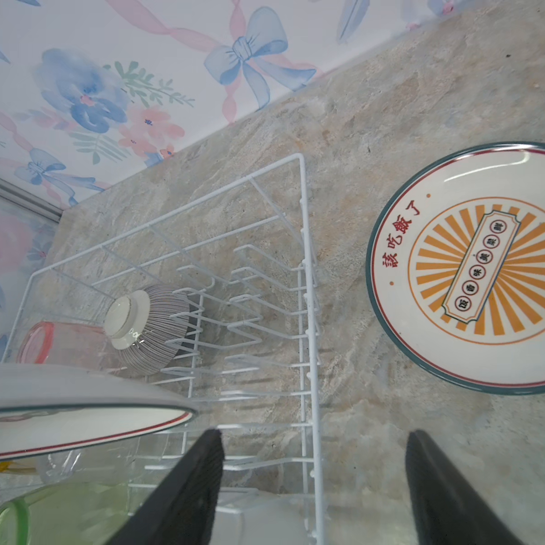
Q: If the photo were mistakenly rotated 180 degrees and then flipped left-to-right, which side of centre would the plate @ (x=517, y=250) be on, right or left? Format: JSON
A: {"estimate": "right"}
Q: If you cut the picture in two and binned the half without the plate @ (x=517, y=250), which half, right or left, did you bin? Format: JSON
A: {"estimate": "left"}
